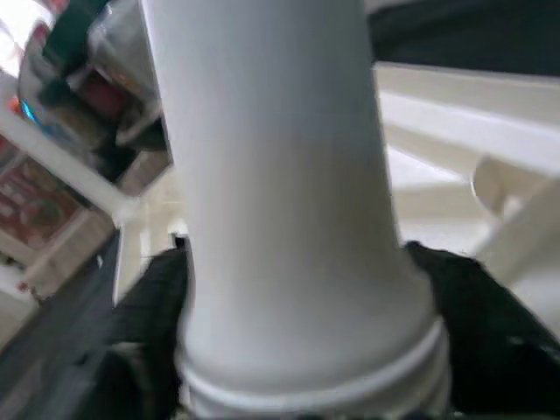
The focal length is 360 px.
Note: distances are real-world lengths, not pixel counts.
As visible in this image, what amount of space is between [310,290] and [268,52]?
0.037m

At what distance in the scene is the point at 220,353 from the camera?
0.192ft

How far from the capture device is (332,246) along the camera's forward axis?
5.5cm

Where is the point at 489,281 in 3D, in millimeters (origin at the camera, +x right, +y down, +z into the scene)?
(39, 14, 67)

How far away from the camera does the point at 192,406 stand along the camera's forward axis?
0.062 metres

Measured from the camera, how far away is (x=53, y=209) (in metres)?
0.872

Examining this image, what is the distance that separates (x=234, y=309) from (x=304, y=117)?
33 millimetres

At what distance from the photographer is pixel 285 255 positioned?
0.182 ft

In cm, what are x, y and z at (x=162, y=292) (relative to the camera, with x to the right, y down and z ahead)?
(-2.3, 1.6, 6.8)

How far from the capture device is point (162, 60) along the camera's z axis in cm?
6.0

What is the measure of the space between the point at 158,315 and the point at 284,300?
0.94 inches

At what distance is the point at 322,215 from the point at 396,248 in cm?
1.6

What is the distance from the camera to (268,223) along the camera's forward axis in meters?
0.055

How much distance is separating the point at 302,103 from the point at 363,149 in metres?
0.012

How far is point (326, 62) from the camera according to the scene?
0.176 ft

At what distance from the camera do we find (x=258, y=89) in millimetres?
54

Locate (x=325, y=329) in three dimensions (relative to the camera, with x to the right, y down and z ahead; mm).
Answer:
(7, 19, 55)

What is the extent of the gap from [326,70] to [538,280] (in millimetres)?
146
